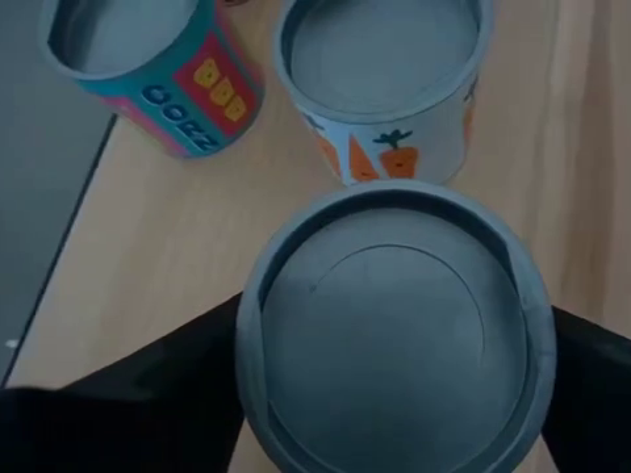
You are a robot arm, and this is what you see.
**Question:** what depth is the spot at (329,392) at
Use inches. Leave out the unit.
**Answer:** 3.3

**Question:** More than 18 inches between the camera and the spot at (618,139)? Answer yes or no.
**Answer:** no

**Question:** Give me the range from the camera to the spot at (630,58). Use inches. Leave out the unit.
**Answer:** 12.0

